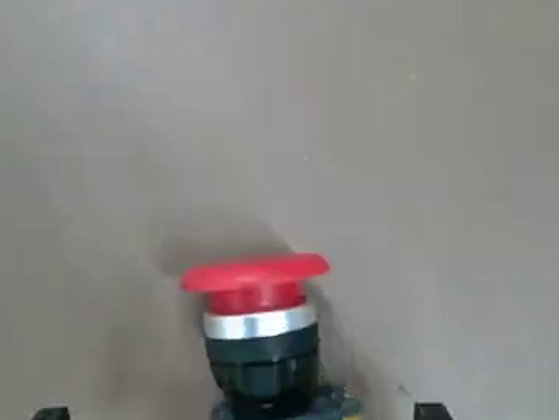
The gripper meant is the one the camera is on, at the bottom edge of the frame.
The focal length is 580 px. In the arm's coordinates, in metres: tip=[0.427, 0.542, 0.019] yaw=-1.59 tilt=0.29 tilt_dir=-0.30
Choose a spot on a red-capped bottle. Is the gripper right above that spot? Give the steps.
Red-capped bottle: pixel (260, 356)
Going straight down, the gripper lands at: (248, 409)
Gap right in the picture ≈ 0.003 m
Gap up in the picture ≈ 0.015 m
Picture right, in the arm's axes = (cos(yaw), sin(yaw)) = (cos(-1.59), sin(-1.59)) = (-0.019, -1.000)
Picture up, in the arm's axes = (-sin(yaw), cos(yaw)) = (1.000, -0.019)
Move = gap right * picture right + gap up * picture up = 0.003 * (-0.019, -1.000) + 0.015 * (1.000, -0.019) = (0.015, -0.003) m
Goal = tip + move = (0.427, 0.542) + (0.015, -0.003) = (0.442, 0.539) m
Distance to move = sqrt(0.015^2 + (-0.003)^2) = 0.015 m
Lined up (within 0.02 m)? 0.015 < 0.02, so yes
